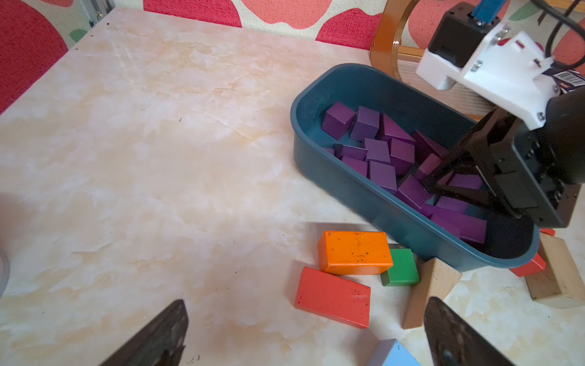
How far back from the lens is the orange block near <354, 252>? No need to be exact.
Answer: 8 inches
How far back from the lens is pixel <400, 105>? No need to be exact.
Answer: 11 inches
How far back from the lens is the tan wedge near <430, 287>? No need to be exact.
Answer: 8 inches
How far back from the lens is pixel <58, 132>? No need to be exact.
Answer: 10 inches
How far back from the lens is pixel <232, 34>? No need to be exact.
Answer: 16 inches
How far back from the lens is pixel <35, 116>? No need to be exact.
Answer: 11 inches
